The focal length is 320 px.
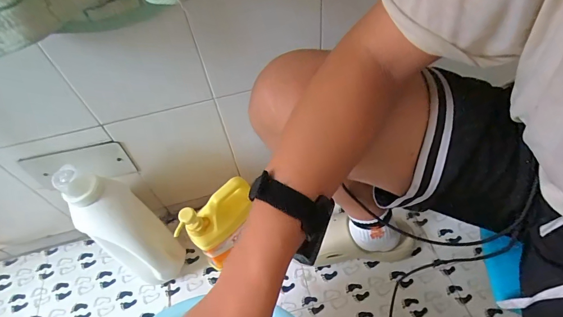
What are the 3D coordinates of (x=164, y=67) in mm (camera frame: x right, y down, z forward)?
(-183, -143, 505)

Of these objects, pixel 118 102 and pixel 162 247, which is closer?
pixel 118 102

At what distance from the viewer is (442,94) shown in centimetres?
35.7

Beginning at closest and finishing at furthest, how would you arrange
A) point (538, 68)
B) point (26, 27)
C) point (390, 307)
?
1. point (538, 68)
2. point (26, 27)
3. point (390, 307)

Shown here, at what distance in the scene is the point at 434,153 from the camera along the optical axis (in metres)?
0.37

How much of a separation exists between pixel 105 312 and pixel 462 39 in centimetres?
81.5

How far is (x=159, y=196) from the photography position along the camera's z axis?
0.73m

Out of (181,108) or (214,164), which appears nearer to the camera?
(181,108)

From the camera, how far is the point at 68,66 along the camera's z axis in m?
0.45

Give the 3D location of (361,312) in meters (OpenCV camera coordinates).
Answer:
(0.166, 0.320, 0.674)

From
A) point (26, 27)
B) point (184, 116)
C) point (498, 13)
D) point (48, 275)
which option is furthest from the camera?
point (48, 275)

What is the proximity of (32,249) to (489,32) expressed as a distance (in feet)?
3.22

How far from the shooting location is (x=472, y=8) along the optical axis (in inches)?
8.85

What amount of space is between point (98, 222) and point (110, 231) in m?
0.02

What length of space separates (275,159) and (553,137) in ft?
0.76

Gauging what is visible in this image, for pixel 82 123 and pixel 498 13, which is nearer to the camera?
pixel 498 13

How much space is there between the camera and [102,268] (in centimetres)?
76.0

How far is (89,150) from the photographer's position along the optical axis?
58.1cm

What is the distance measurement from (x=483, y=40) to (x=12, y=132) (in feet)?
2.06

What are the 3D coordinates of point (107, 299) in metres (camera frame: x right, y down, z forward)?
(-0.388, 0.314, 0.720)

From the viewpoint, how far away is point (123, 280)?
2.420 ft

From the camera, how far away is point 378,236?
0.65 meters

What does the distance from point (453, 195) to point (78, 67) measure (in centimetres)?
53.5
